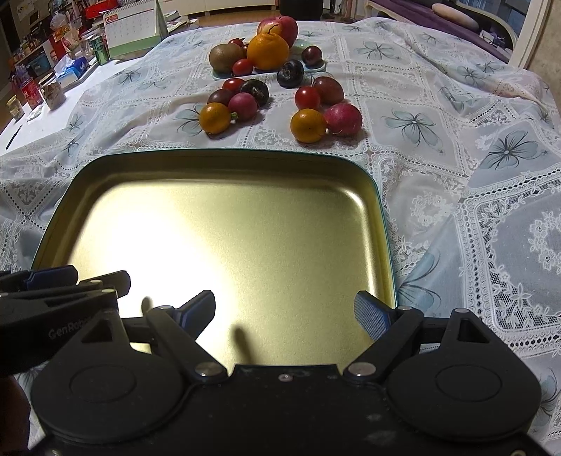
<question>Next, the distance between point column 445, row 101 and point column 472, row 254. I need it in cm. Digits only.</question>
<answer>31.7</answer>
<question>Tell me the distance from the viewpoint to point column 284, row 285. I need it in cm. Digits only.</question>
<answer>19.6</answer>
<question>how far away is point column 445, row 101 from the camera in this shot
I need it in cm. Digits only.</question>
<answer>33.0</answer>
<question>Distance of point column 393, row 131 from the lens? I need it in cm. Digits only.</question>
<answer>27.2</answer>
<question>Which is farther out, point column 247, row 86 or point column 251, row 190?</question>
<answer>point column 247, row 86</answer>
